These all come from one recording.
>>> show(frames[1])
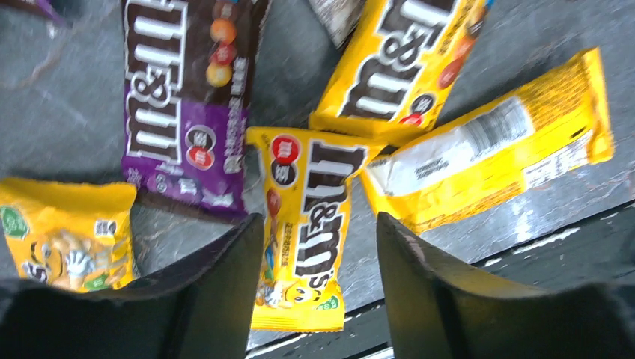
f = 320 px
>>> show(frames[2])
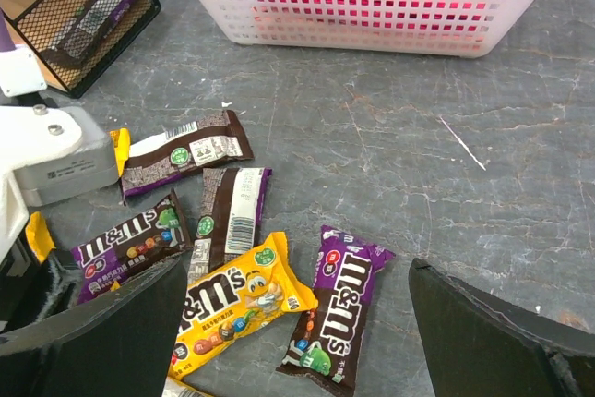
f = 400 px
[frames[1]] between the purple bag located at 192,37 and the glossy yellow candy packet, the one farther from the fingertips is the glossy yellow candy packet.
